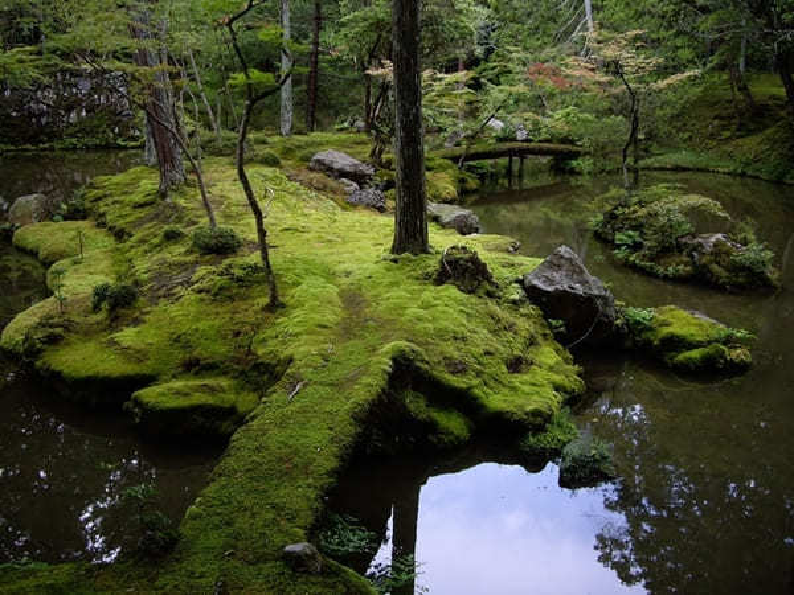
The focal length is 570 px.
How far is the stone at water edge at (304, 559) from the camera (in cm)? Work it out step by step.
Opposite edges: (282, 556), (321, 556)
Real span ≈ 24.6 cm
Span in pixels = 321 - 282 = 39 px
Distance from the camera = focal length × real span / span in pixels = 570 × 24.6 / 39 = 359.5 cm
